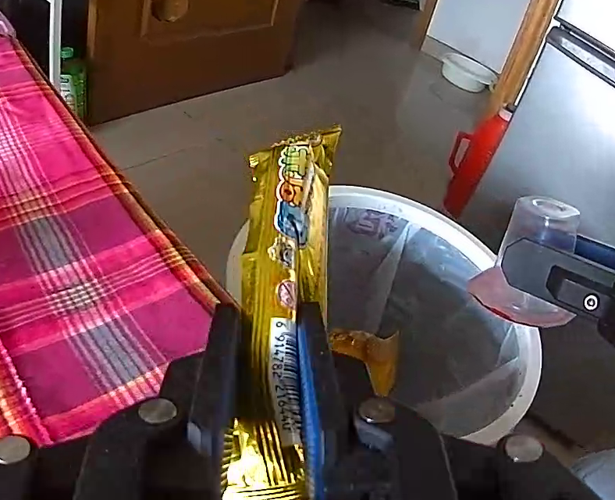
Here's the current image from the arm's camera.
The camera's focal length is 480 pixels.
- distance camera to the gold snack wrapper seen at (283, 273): 12.6 cm
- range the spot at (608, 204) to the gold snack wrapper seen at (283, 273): 66.0 cm
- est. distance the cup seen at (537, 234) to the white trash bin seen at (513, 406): 16.5 cm
